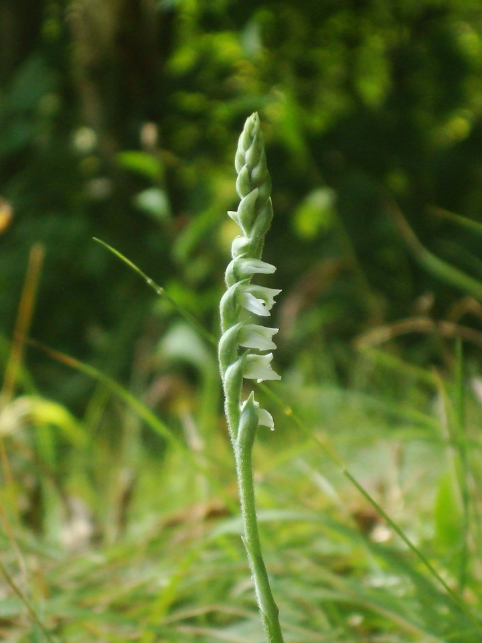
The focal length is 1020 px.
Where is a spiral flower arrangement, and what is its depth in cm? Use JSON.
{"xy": [243, 287], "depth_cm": 18.7}
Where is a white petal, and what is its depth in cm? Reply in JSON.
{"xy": [257, 337], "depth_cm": 18.6}
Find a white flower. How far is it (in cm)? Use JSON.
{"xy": [258, 299], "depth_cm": 18.8}
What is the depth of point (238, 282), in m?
0.186
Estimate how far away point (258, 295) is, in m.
0.189
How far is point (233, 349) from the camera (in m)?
0.187
